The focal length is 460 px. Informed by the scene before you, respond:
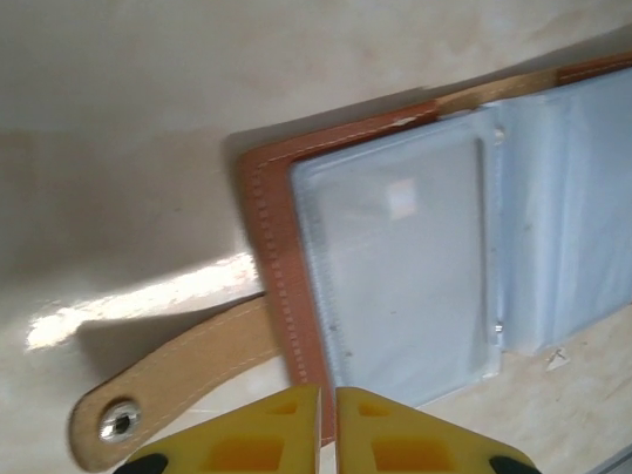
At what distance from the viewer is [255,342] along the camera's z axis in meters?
0.13

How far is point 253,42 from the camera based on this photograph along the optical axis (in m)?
0.10

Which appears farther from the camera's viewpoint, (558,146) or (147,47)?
(558,146)

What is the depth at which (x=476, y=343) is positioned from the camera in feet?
0.51

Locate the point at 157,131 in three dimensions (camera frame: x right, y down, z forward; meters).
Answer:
(-0.035, -0.023, 0.104)

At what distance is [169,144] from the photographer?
0.11 m

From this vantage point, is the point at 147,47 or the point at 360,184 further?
the point at 360,184

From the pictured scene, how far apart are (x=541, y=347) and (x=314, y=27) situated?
13.7 centimetres

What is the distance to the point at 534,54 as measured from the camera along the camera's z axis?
138 mm

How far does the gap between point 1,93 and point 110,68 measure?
0.81 inches

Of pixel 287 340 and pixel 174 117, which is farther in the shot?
pixel 287 340

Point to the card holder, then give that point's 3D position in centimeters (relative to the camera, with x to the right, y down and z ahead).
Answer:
[403,259], at (2.5, 0.7, 13.2)

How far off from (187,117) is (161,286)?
42mm

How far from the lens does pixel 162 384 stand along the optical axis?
115 millimetres

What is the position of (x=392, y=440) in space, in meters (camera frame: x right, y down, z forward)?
(0.012, 0.031, 0.070)

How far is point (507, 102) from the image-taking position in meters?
0.13

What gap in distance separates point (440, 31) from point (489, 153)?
36mm

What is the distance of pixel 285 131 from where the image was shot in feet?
0.38
